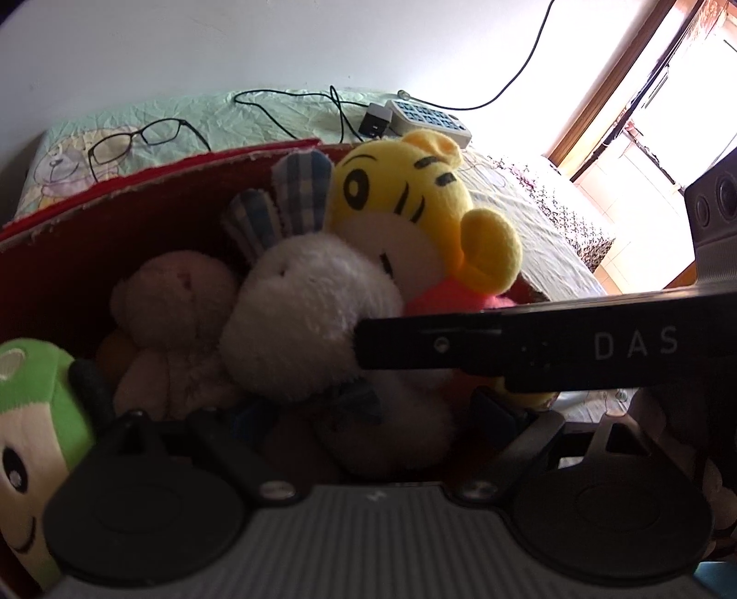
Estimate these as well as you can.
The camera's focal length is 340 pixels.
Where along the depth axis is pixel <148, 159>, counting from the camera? Approx. 11.8in
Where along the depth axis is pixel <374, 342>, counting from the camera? Approx. 4.4in
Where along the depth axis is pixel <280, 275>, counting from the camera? Approx. 4.6in
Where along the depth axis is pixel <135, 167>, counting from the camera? Approx. 11.4in
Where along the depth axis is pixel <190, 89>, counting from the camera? Approx. 16.0in
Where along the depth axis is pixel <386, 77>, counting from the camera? Approx. 24.0in
